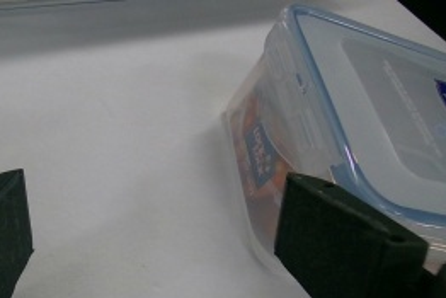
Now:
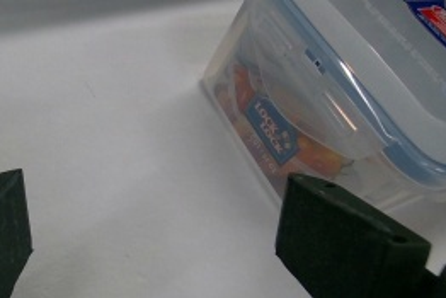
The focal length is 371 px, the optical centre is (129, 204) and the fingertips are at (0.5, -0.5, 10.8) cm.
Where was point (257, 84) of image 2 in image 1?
[260, 110]
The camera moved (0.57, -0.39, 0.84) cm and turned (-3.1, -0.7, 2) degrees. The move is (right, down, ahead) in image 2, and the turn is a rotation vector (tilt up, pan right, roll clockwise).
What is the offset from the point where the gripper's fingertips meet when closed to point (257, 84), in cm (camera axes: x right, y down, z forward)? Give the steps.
In image 1: (260, 110)
Lens distortion: small
Without the rotation = (260, 110) rotated by (3.1, 0.7, -2) degrees = (263, 83)
Disparity in x = 263 - 257 = 6 px, too small to triangulate
Depth by eye ≈ 17.8 cm
Right of the camera = (x - centre x) · depth / focal length = (257 - 129) · 17.8 / 371 = 6.1 cm
Down from the camera = (y - centre y) · depth / focal length = (84 - 204) · 17.8 / 371 = -5.8 cm
From the fingertips = (right, down, depth) - fingertips = (6.1, -5.8, 17.8) - (0.5, -0.5, 10.8) = (5.6, -5.3, 7.0) cm
Between the fingers? no
